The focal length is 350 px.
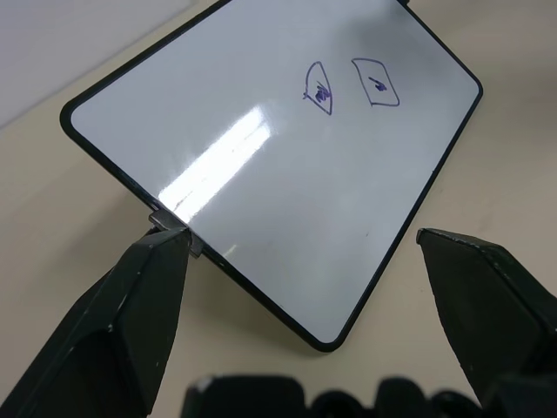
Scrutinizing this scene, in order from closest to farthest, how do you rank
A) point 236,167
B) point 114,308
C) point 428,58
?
point 114,308 → point 236,167 → point 428,58

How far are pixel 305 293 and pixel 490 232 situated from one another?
13.9 cm

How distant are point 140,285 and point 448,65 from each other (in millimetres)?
326

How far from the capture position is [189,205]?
183mm

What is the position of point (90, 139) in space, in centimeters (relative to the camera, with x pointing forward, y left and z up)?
(17.1, 9.4, 3.6)

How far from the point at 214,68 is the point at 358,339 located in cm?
18.6

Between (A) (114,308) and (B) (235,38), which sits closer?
(A) (114,308)

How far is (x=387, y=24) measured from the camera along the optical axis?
28.3 centimetres

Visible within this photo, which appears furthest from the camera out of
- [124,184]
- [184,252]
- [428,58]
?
[428,58]

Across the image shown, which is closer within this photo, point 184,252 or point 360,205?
point 184,252

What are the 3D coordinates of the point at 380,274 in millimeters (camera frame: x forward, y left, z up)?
(217, -65, -41)

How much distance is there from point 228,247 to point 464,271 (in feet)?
0.417

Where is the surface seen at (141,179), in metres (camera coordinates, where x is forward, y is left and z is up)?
(0.176, 0.071, 0.016)

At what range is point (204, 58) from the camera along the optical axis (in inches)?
8.22

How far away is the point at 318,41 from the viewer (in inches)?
9.80

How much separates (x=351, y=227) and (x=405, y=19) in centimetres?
20.2

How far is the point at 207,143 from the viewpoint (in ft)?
0.643

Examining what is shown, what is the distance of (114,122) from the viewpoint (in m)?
0.178

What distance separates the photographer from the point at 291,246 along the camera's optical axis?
0.657ft

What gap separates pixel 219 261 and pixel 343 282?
0.076m

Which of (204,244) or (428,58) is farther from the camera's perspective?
(428,58)

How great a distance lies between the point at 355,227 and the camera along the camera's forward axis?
0.723 feet

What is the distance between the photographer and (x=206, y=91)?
20.4cm
